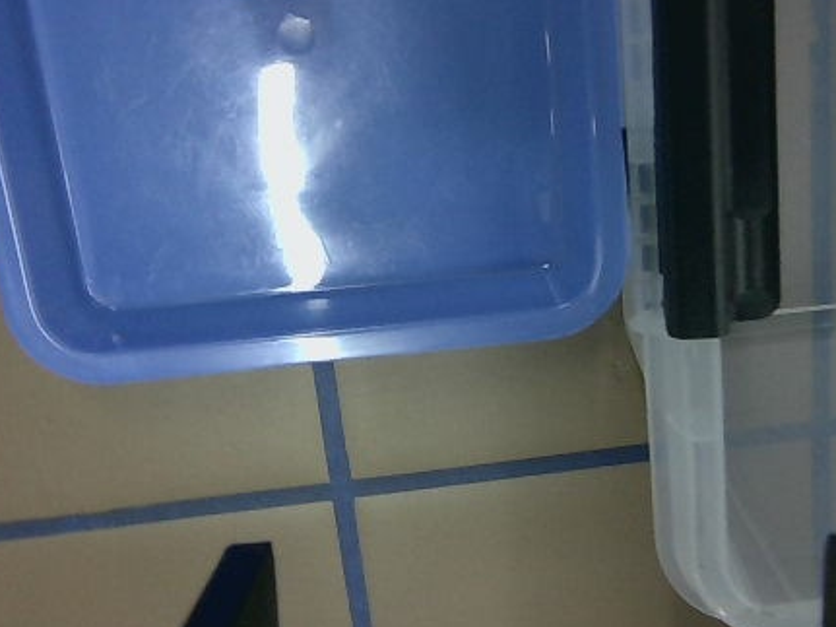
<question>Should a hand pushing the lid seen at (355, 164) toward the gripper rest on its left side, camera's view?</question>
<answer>yes</answer>
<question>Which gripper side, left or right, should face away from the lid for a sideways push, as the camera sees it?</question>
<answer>right</answer>
